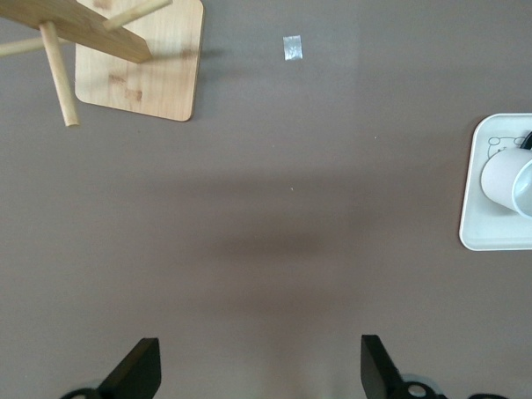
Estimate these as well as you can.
[INFO] the small pale scrap distance along gripper axis: 32.6 centimeters
[INFO] the small pale scrap side-to-side offset: Right 2.1 centimeters
